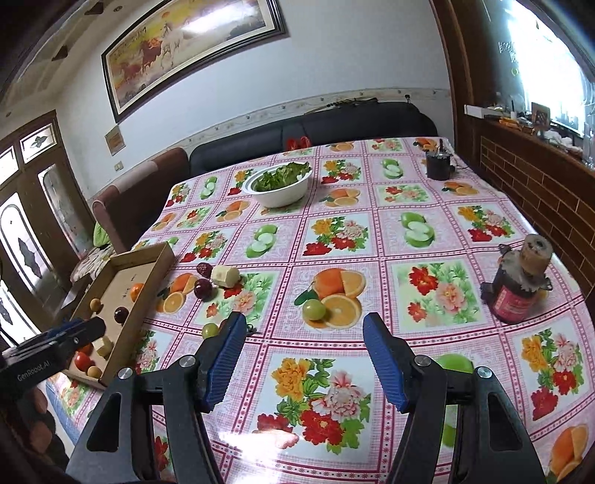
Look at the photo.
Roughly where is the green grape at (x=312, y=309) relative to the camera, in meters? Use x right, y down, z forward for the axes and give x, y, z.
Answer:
0.009, 0.054, 0.230
